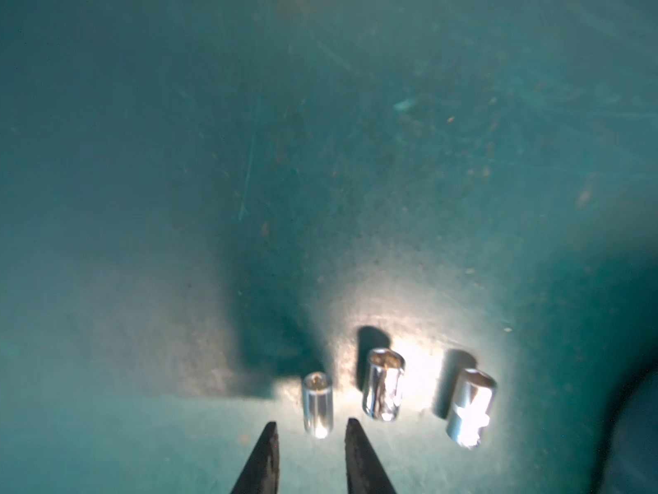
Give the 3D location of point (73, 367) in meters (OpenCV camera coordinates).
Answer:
(-0.091, 0.040, 0.092)

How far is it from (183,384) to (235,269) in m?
0.048

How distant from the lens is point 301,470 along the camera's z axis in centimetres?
11.4

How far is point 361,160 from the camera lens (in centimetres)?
8.8

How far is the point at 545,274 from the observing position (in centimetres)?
10.5

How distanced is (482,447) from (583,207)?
99 mm

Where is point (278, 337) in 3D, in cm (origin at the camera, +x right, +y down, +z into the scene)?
(-1.9, 3.1, 9.8)

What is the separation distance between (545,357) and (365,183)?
100 millimetres

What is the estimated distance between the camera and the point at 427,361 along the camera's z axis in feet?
0.355

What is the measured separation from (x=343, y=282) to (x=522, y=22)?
89 millimetres

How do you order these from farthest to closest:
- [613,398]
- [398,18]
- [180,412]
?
1. [613,398]
2. [180,412]
3. [398,18]

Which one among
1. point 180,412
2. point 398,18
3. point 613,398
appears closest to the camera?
point 398,18

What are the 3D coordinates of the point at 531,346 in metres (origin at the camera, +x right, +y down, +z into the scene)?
(0.080, 0.037, 0.112)

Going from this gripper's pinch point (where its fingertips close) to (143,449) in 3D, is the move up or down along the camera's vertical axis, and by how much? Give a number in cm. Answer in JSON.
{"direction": "down", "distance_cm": 2.2}

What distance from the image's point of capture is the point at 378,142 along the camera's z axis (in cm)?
8.7

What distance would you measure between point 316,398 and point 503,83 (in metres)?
0.112

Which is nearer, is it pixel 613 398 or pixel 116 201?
pixel 116 201

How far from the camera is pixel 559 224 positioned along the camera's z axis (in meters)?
0.101

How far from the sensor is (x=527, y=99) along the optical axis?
9.0 cm

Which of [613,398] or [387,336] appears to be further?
[613,398]

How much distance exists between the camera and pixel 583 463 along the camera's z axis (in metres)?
0.131

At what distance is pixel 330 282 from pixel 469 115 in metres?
0.066

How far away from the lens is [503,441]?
0.123 metres

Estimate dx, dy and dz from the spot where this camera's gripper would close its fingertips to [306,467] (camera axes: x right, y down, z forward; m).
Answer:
(-0.004, 0.034, 0.021)

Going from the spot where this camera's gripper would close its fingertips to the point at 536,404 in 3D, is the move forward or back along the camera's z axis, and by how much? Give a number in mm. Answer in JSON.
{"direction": "forward", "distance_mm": 26}

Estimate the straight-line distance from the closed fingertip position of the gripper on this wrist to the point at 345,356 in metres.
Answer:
0.021
